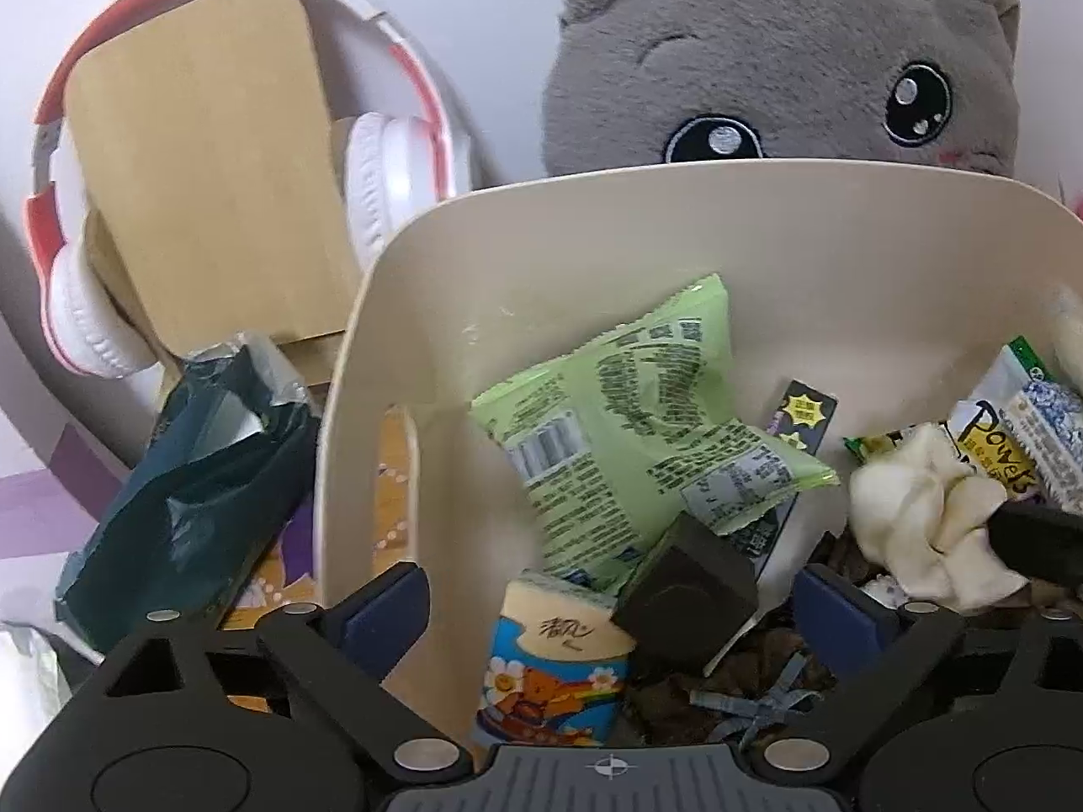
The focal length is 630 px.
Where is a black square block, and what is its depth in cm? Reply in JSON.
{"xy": [687, 600], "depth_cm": 17.0}
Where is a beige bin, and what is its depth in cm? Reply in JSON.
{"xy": [783, 225], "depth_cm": 23.8}
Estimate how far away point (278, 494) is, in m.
0.253
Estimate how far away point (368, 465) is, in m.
0.173
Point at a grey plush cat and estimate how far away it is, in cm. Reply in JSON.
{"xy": [783, 49], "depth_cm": 20.8}
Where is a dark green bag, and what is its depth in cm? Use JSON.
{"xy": [186, 486], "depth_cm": 21.2}
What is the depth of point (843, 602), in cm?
11.3
